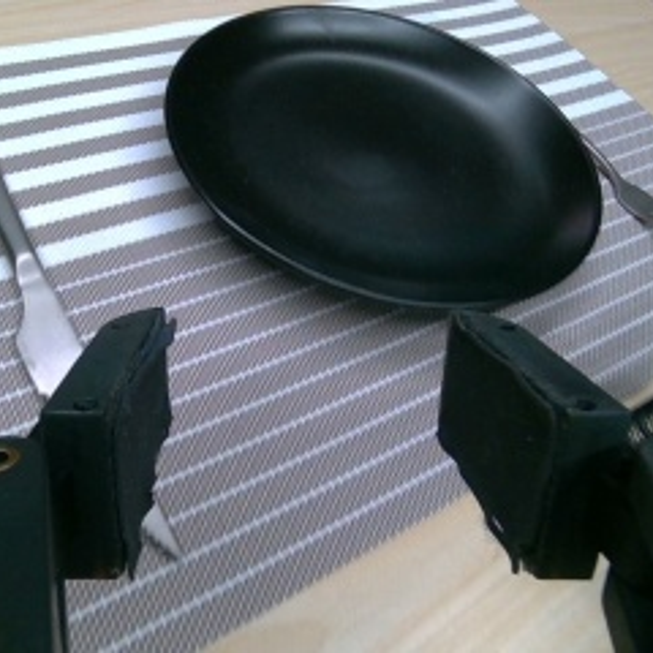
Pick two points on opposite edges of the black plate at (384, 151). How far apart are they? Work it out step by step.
True size ≈ 20.5 cm
Opposite edges: (167, 94), (599, 218)
Apparent size = sqrt((599 - 167)^2 + (218 - 94)^2) = 449 px
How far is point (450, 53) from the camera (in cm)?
32.9
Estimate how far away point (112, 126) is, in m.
0.289
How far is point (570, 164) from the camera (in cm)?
29.1
